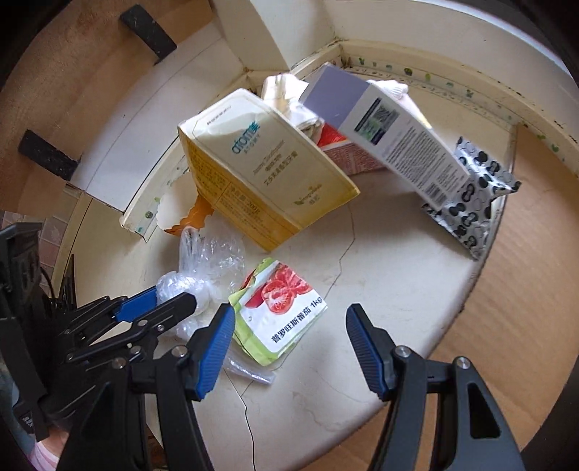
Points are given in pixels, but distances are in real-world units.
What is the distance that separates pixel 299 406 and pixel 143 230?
279 mm

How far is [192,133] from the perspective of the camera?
0.390 ft

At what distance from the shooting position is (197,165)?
0.135m

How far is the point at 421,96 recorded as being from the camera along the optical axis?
0.552 ft

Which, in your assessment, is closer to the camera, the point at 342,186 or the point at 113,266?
the point at 342,186

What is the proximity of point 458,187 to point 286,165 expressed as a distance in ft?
0.362

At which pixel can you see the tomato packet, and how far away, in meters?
[279, 308], 0.136 meters

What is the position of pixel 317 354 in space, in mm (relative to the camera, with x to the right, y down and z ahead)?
(19, 72, 139)

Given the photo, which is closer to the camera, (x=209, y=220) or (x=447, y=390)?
(x=447, y=390)

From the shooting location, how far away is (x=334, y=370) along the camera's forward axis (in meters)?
0.131

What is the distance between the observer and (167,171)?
0.243m

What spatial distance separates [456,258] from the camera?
122 mm

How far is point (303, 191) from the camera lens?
0.129m

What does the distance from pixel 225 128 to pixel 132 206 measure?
0.204 meters

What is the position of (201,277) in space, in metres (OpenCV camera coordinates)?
(-0.067, 0.021, 0.158)

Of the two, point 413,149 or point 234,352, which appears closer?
point 413,149

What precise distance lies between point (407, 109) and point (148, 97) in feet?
0.861

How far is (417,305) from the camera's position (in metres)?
0.124
